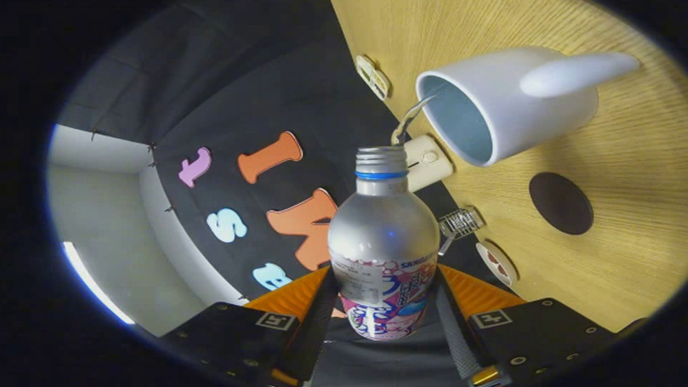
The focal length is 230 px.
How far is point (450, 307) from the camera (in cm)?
9.1
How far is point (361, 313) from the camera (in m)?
0.12
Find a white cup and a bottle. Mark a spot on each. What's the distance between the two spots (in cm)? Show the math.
White cup: pixel (518, 95), depth ~ 8.1 cm
Bottle: pixel (382, 232), depth ~ 10.4 cm
Difference in the image plane ~ 9.2 cm
Depth difference = 10.4 - 8.1 = 2.3 cm
Total distance = sqrt(difference in the image plane**2 + depth difference**2) = sqrt(9.2**2 + 2.3**2) = 9.5 cm
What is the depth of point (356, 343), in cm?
97.2
